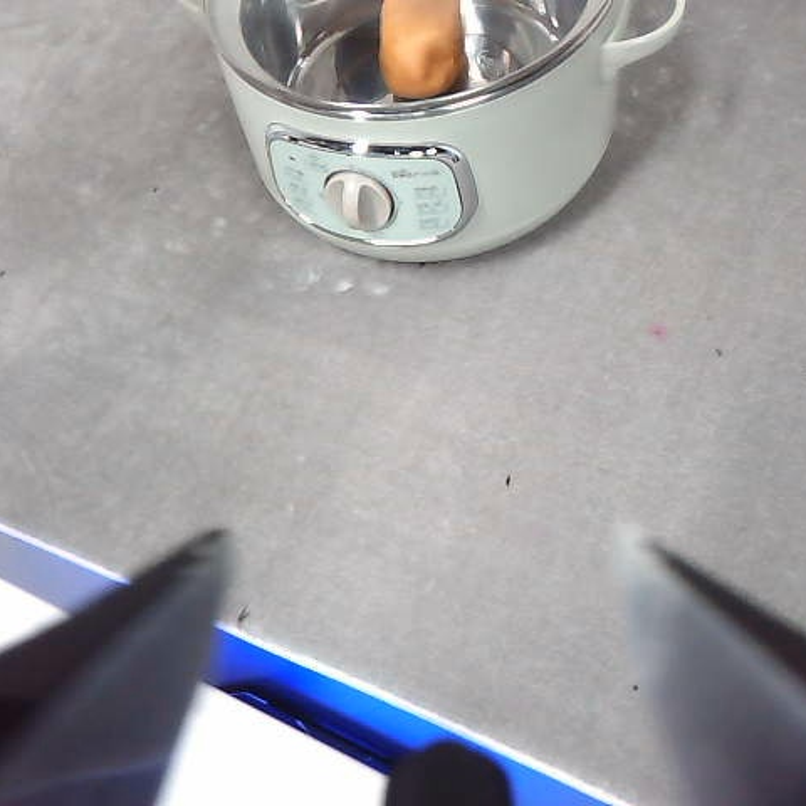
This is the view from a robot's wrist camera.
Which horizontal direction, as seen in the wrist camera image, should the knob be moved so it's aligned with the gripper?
right
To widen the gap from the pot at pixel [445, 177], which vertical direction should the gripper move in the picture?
down
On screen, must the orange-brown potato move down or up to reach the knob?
down
